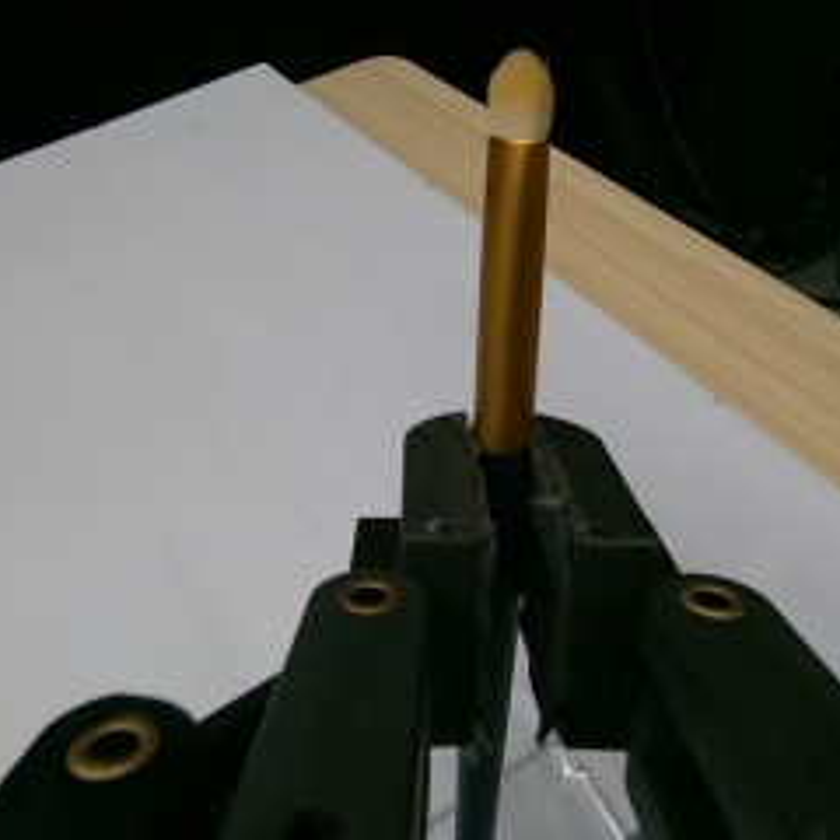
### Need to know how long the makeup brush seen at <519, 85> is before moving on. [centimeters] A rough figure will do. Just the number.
5

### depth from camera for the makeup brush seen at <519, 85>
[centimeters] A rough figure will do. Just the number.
8

